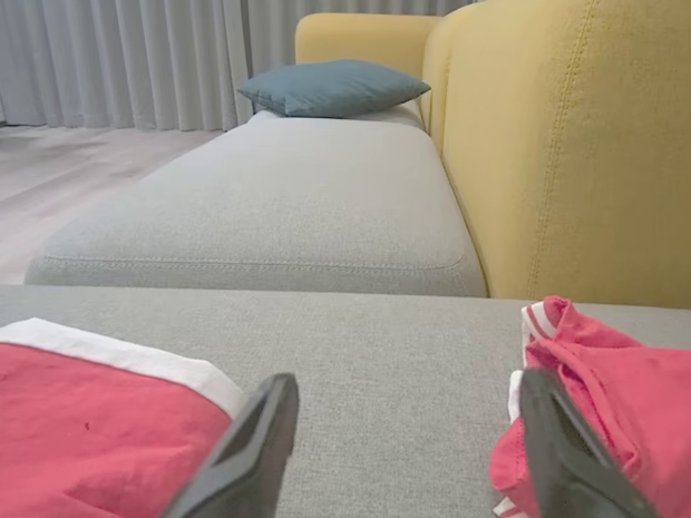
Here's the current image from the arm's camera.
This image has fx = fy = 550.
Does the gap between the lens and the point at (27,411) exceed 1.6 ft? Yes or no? no
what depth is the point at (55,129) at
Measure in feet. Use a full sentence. Looking through the camera, the point at (55,129) is about 12.7 ft away.
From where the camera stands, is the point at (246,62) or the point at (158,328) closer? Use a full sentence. When the point at (246,62) and the point at (158,328) are compared by distance to the camera, the closer is the point at (158,328).
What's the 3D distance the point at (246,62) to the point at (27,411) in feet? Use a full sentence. The segment joining the point at (246,62) and the point at (27,411) has a length of 12.3 ft.
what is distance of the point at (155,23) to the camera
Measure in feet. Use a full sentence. From where the picture was taken, the point at (155,23) is about 12.3 ft away.
